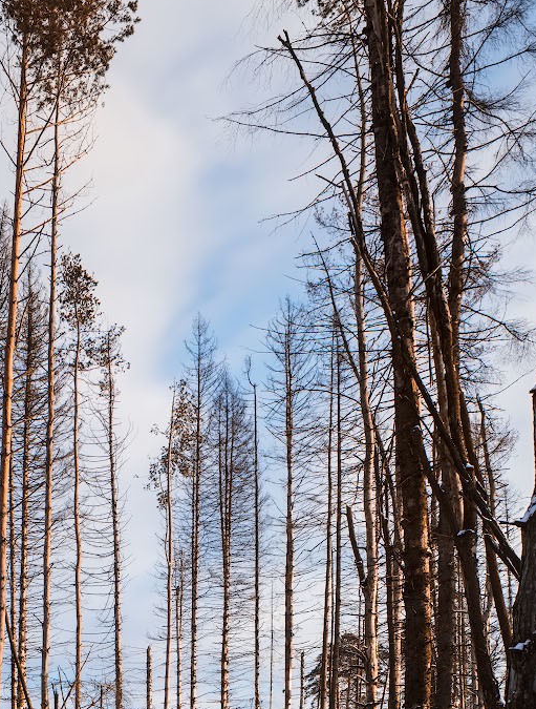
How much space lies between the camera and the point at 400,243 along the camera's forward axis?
6.54 m

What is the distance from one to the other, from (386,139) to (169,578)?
19.9 meters

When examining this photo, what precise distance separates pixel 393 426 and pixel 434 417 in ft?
7.14

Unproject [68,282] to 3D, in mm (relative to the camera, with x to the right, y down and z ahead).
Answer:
(-5319, -1813, 20594)

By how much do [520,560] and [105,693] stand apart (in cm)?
375

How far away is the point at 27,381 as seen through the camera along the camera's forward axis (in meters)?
17.7

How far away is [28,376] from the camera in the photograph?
59.6 ft

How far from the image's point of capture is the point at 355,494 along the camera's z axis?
58.8 ft

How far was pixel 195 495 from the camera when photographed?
25270 millimetres

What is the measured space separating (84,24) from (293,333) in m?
9.08

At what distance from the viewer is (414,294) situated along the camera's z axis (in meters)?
6.51

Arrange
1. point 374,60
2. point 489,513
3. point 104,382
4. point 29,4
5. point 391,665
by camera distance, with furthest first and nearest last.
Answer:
1. point 104,382
2. point 29,4
3. point 391,665
4. point 374,60
5. point 489,513

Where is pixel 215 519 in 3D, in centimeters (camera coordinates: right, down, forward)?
(-179, 567, 2516)

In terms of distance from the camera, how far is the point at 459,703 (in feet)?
70.3

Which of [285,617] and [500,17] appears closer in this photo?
[500,17]

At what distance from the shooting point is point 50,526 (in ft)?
51.6

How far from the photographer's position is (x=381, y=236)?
685 cm

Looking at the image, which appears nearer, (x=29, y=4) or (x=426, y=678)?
(x=426, y=678)

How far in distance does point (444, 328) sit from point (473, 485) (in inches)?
41.9

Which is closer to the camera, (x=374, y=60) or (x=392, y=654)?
(x=374, y=60)

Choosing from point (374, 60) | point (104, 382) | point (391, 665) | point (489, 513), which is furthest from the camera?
point (104, 382)

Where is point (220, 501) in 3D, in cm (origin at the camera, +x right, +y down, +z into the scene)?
(-159, 501, 2500)

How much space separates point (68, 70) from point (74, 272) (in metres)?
7.85
